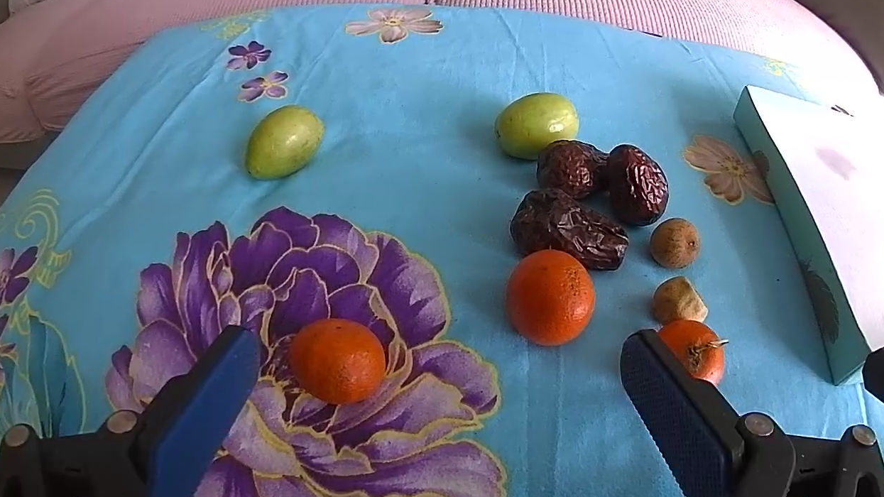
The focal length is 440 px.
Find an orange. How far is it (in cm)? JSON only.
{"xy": [549, 285], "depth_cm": 15.7}
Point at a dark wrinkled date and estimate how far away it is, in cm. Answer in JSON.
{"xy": [549, 218], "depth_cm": 18.6}
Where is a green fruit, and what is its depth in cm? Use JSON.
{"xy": [541, 119], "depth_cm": 24.1}
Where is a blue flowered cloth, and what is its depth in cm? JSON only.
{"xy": [501, 481], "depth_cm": 13.3}
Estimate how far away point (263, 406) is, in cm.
14.9
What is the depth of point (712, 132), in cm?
28.1
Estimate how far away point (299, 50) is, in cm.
34.6
